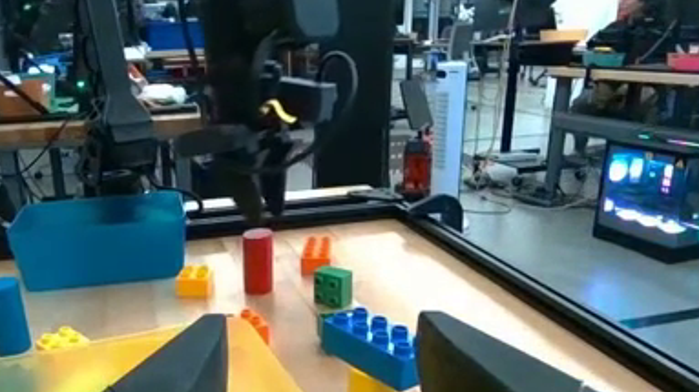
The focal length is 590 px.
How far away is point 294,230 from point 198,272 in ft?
0.77

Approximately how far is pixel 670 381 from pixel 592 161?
3832 millimetres

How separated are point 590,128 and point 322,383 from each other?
11.081ft

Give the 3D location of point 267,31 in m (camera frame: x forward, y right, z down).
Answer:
(0.493, -0.069, -0.134)

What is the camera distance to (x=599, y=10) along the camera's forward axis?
3868 millimetres

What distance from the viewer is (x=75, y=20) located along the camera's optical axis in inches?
25.64

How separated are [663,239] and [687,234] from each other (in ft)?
0.32

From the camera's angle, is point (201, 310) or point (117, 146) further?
point (117, 146)

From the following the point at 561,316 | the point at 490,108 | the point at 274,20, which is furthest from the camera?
the point at 490,108

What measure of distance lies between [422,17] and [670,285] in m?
2.21

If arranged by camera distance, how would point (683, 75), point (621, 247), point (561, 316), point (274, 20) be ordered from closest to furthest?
point (274, 20)
point (561, 316)
point (683, 75)
point (621, 247)

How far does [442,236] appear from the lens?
724mm

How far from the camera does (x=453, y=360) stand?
90 millimetres

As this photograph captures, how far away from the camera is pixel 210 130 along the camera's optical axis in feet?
1.56

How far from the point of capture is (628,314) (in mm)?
2458

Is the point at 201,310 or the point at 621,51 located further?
the point at 621,51

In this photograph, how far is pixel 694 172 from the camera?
3.13m

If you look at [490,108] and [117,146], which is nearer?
[117,146]

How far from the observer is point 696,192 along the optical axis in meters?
3.15

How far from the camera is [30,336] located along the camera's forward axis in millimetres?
471

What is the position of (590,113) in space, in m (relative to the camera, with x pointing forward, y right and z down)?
(3.687, 1.358, -0.459)

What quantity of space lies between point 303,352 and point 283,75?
23.9 centimetres

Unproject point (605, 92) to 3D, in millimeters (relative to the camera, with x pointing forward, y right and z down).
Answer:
(3621, 1407, -571)
